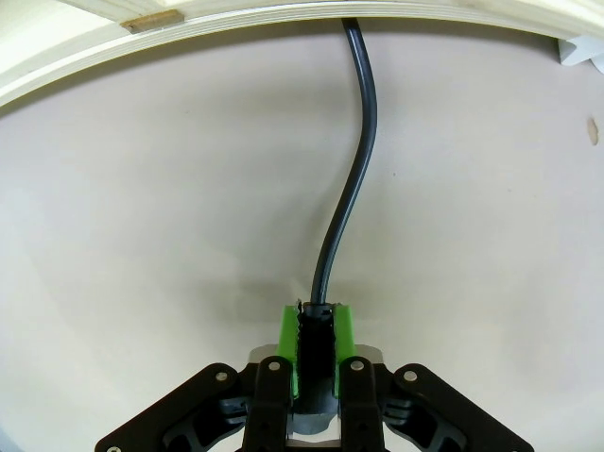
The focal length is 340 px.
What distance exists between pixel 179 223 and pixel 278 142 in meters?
0.067

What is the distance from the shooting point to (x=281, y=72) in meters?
0.147

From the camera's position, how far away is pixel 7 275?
195mm

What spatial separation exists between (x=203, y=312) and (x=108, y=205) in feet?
0.271

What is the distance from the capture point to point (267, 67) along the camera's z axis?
5.79 inches

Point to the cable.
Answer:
(351, 188)

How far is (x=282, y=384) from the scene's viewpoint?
91 mm

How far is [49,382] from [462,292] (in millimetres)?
335

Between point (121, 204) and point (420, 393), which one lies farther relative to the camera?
point (121, 204)

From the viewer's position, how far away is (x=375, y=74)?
0.145 metres

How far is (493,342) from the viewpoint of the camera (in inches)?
6.99

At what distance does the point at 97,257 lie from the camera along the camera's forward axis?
182mm

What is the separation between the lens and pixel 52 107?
158 millimetres

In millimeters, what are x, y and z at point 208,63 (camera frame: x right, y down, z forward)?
(-45, -79, 148)

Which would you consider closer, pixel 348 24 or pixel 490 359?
pixel 348 24

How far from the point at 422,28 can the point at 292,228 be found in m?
0.118

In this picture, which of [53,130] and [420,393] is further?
[53,130]

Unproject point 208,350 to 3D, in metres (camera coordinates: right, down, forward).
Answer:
(-0.057, 0.075, 0.192)
